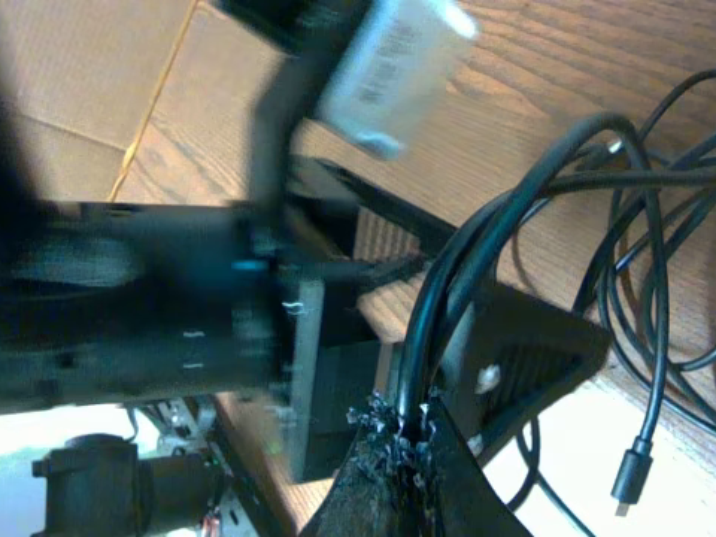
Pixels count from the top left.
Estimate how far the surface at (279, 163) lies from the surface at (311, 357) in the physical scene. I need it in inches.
1.9 in
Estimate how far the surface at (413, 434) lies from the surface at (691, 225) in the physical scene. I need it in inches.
8.9 in
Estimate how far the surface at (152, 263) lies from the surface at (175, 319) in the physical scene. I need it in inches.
0.6 in
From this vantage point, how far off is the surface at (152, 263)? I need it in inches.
5.0 in
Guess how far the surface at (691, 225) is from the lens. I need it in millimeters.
234 mm
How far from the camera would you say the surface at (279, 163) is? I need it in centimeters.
12.4 cm
